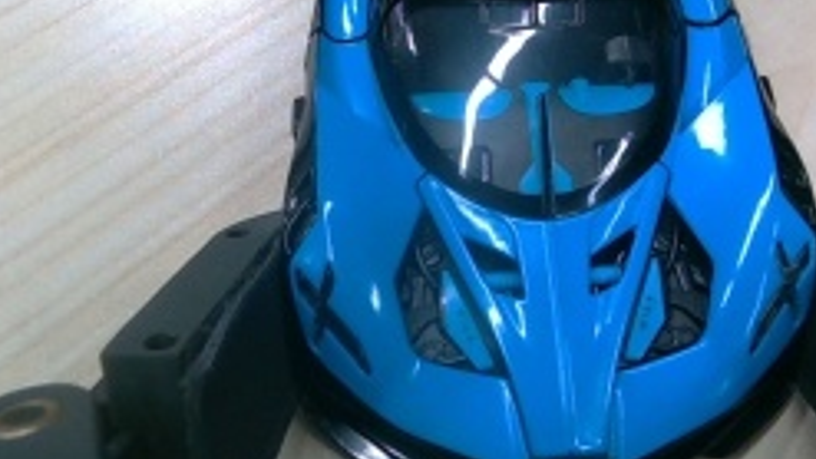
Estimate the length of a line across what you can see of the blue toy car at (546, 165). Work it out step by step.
Physical size ≈ 6.0 cm
Edges: (292, 165), (801, 165)
Size in pixels = 801 - 292 = 509 px
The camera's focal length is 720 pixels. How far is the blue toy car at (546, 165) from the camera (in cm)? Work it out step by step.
Depth = focal length · physical size / size in pixels = 720 · 6.0 / 509 = 8.5 cm
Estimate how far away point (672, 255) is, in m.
0.081
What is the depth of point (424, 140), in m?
0.086
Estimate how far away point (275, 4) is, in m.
0.141
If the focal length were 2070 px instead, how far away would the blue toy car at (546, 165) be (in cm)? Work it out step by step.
Depth = focal length · physical size / size in pixels = 2070 · 6.0 / 509 = 24.4 cm
